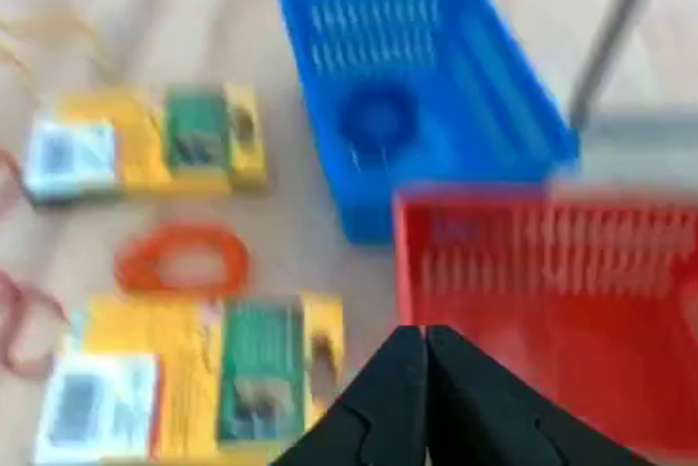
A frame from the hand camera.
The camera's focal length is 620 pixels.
**To push the orange coil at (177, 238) off the farther of the photo's left and right edges, which side of it do I poke, left or right?
(a) right
(b) left**
(b)

**Does moving the orange coil to the image centre require increasing its x-coordinate?
(a) yes
(b) no**
(a)

**Going by the picture, should the red tray at (617, 290) be shifted right or left to make it less off-centre?
(a) left
(b) right**
(a)

